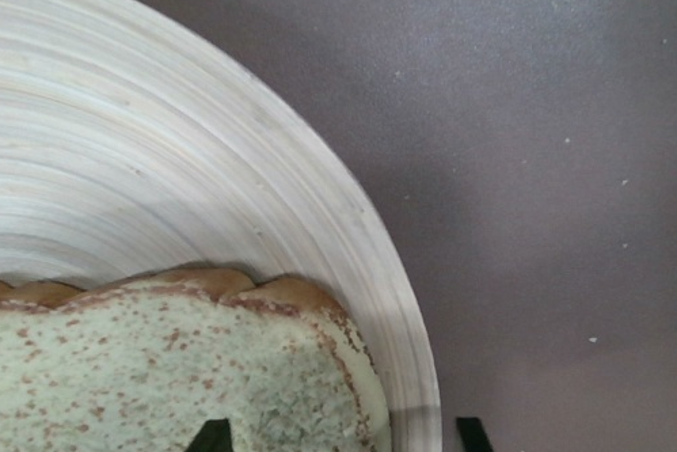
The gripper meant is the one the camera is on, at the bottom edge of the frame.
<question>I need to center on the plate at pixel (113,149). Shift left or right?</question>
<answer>Left.</answer>
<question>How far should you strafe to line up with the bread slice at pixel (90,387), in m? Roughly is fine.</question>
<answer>0.08 meters left.</answer>
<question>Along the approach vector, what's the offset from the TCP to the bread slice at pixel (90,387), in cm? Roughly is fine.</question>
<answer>1 centimeter.</answer>
